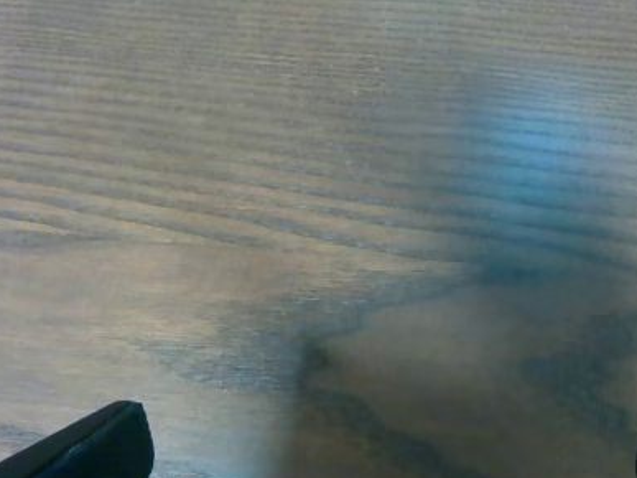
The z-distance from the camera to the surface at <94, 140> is 21.4 cm.
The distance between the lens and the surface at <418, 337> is 16.7 cm.
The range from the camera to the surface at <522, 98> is 19.4 cm.
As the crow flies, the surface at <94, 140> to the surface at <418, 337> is 14.2 cm.
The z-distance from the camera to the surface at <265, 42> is 22.1 cm.
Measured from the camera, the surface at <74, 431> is 8.4 cm away.
